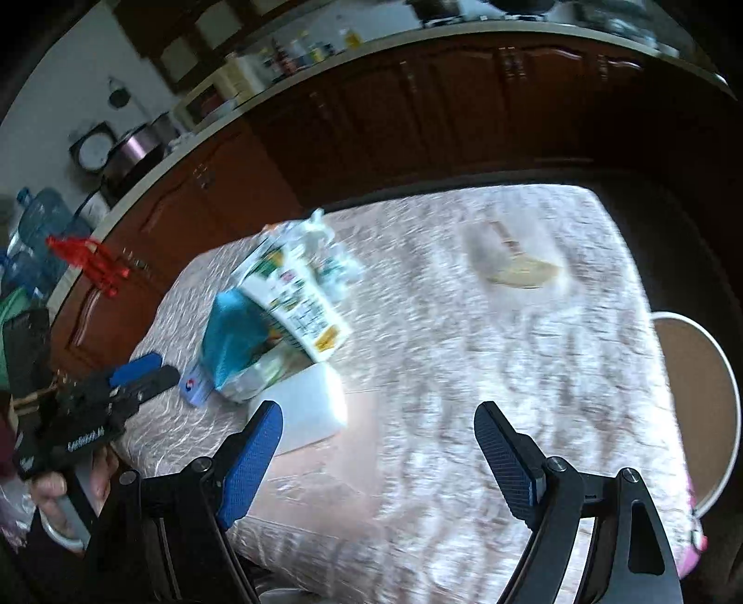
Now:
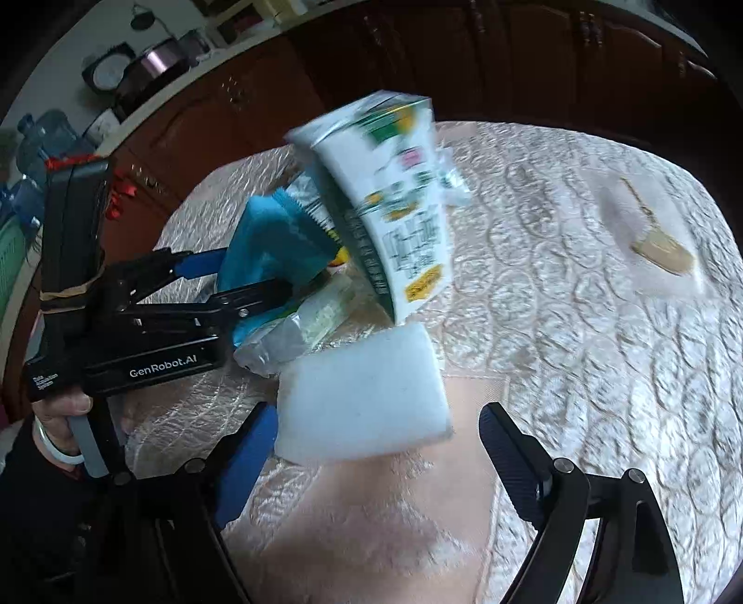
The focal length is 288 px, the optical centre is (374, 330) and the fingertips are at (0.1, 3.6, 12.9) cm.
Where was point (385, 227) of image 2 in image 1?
[286, 315]
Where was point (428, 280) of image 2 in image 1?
[329, 336]
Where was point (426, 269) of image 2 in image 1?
[325, 330]
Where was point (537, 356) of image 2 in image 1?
[402, 372]
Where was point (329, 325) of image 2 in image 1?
[277, 368]
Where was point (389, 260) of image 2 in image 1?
[296, 331]
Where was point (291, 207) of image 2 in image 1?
[244, 301]
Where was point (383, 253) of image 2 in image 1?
[290, 328]
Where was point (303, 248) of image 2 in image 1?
[253, 328]
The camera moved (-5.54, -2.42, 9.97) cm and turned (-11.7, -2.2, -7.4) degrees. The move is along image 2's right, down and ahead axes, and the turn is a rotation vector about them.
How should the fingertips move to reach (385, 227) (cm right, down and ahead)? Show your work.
Same point in image 1: (286, 315)
Lens distortion: small
Without the rotation = (286, 315) rotated by (11.7, 2.2, 7.4) degrees = (302, 244)
Parallax in x = 302 - 385 = -83 px
Pixels from centre = 302 - 374 = -72 px
Depth = (focal length * move right - pixels from centre * move ahead) / parallax = (288 * (-5.54) - (-72) * 9.97) / (-83) = (-1595.52 - (-717.84)) / (-83) = -877.68 / (-83) = 10.6 cm
Right of the camera ~ 0.4 cm
Down from the camera ~ -4.0 cm
Offset = (right, down, depth) - fingertips = (0.4, -4.0, 10.6) - (0.1, 3.6, 12.9) = (0.3, -7.6, -2.3) cm
Would the fingertips close on that exact spot? no
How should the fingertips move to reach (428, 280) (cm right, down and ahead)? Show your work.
Same point in image 1: (329, 336)
Lens distortion: small
Without the rotation = (329, 336) rotated by (11.7, 2.2, 7.4) degrees = (343, 272)
Parallax in x = 343 - 428 = -85 px
Pixels from centre = 343 - 374 = -31 px
Depth = (focal length * move right - pixels from centre * move ahead) / parallax = (288 * (-5.54) - (-31) * 9.97) / (-85) = (-1595.52 - (-309.07)) / (-85) = -1286.45 / (-85) = 15.1 cm
Right of the camera = (x - centre x) * depth / focal length = (428 - 374) * 15.1 / 288 = 2.8 cm
Down from the camera = (y - centre y) * depth / focal length = (280 - 330) * 15.1 / 288 = -2.6 cm
Offset = (right, down, depth) - fingertips = (2.8, -2.6, 15.1) - (0.1, 3.6, 12.9) = (2.7, -6.2, 2.2) cm
Would the fingertips close on that exact spot? no
